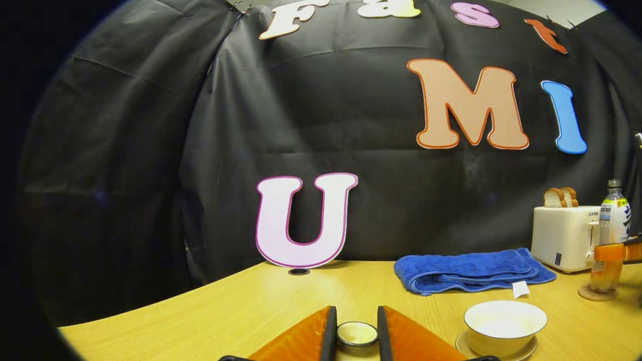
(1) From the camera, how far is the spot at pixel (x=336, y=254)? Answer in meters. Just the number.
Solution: 0.598
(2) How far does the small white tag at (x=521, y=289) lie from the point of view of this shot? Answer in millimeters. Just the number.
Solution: 259
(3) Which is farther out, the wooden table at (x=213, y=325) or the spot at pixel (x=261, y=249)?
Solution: spot at pixel (x=261, y=249)
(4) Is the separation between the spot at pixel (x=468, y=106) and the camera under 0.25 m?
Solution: no
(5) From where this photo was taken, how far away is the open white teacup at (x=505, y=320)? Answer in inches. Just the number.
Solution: 5.6
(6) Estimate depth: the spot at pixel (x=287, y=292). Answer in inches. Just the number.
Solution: 16.0
